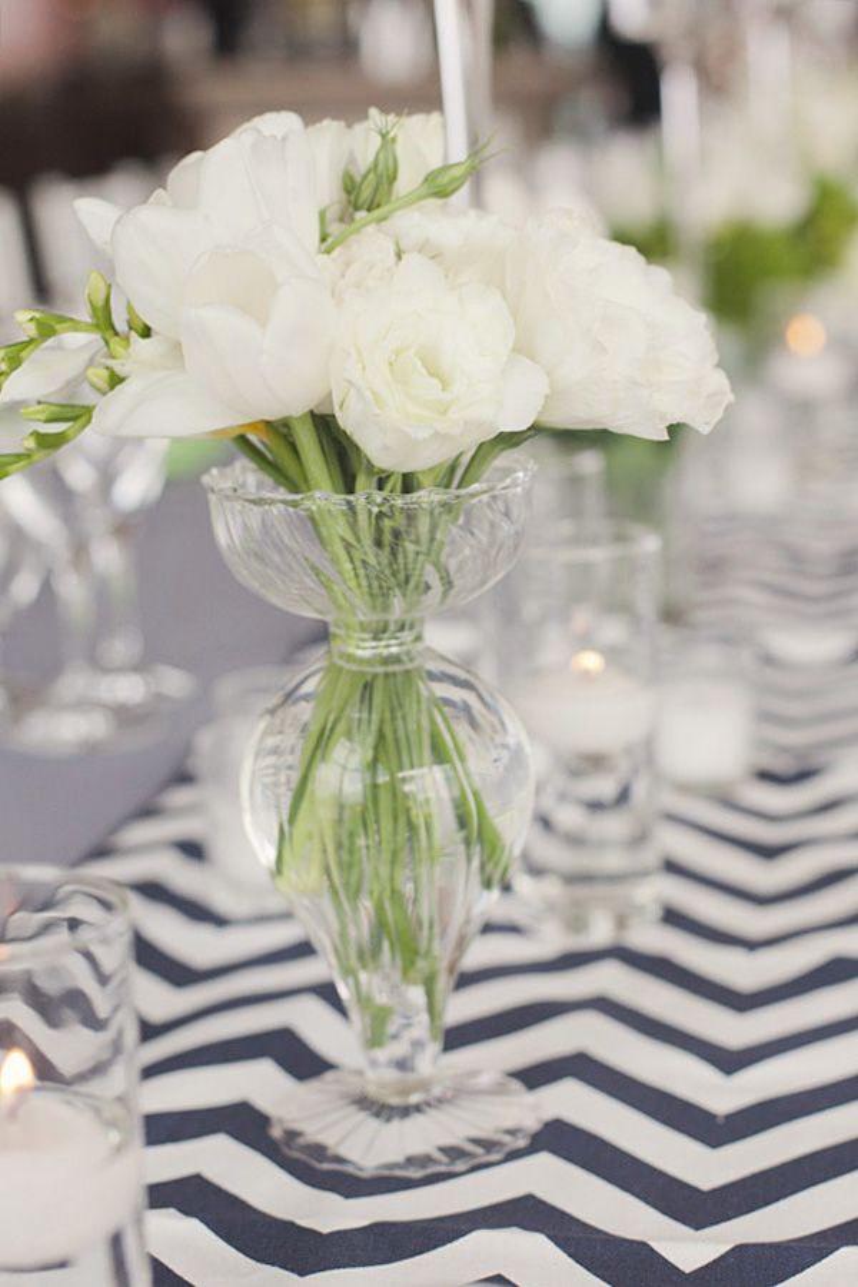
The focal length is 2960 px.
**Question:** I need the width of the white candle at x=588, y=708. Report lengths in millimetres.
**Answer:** 50

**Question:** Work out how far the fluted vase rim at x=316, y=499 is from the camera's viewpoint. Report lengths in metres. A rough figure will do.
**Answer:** 0.83

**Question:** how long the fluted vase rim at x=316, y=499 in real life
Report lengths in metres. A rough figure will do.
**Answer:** 0.09

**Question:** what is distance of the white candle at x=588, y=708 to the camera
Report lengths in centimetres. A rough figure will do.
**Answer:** 106

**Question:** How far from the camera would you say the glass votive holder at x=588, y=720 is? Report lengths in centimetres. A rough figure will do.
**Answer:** 106

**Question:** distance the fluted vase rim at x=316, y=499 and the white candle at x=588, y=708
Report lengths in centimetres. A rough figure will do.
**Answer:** 25

